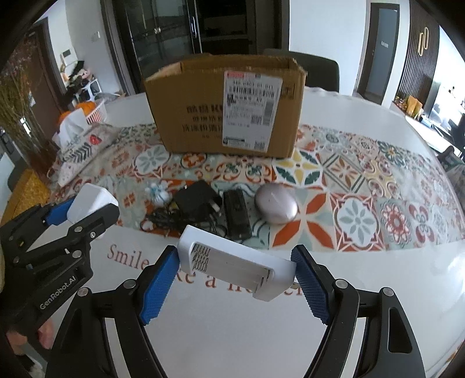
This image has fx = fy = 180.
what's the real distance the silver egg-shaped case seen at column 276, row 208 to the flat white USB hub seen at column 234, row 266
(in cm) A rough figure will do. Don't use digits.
Twelve centimetres.
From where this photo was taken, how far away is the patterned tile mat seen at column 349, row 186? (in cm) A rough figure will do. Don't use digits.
Twenty-six centimetres.
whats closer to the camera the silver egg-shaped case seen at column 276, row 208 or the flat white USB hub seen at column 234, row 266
The flat white USB hub.
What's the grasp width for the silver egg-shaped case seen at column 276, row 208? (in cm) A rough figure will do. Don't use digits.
Five centimetres.
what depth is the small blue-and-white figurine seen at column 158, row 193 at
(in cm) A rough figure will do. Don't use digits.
Twenty-four centimetres.
